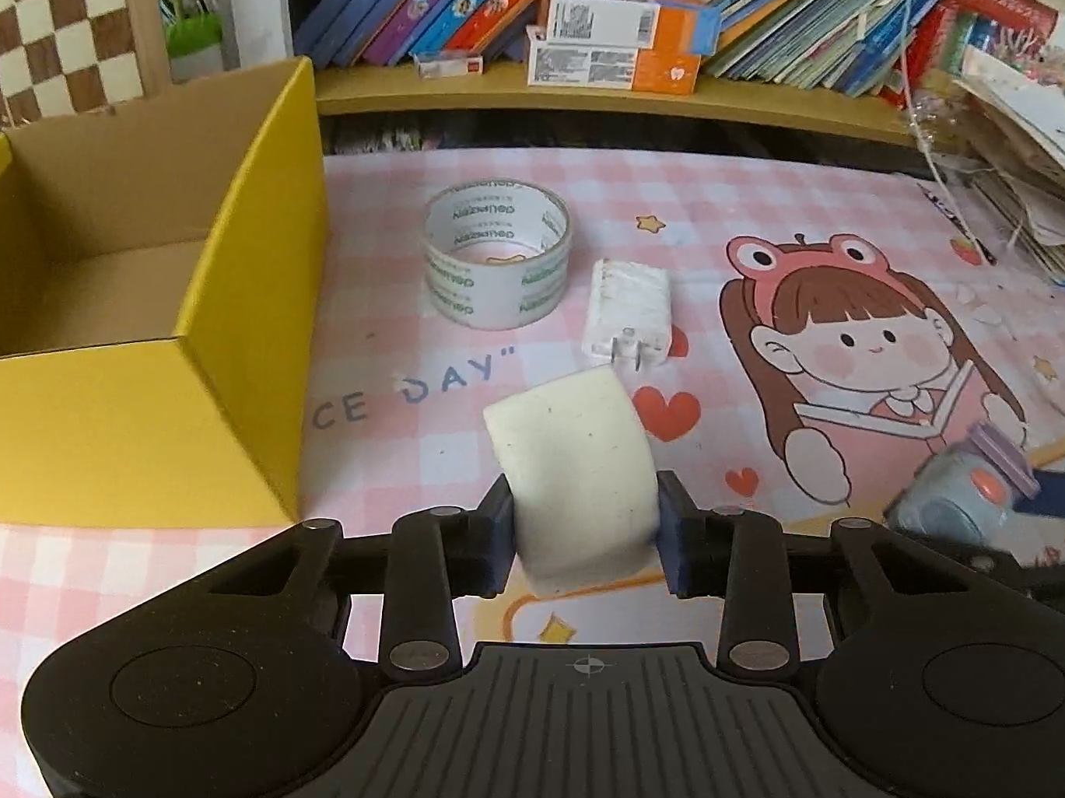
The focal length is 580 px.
**Suppose a cable pulls the white sponge block at pixel (572, 477) and the bookshelf at pixel (630, 96) toward the lens at the same speed. Does the white sponge block at pixel (572, 477) arrive first? Format: JSON**
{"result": "yes"}

**If a grayscale depth render shows close things white and distant things black, which would be blacker, the white sponge block at pixel (572, 477) or the bookshelf at pixel (630, 96)? Format: JSON**
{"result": "the bookshelf"}

**If you ran np.flipud on the photo, which side would the open yellow box at pixel (233, 244) appear on, left or right? Format: JSON**
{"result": "left"}

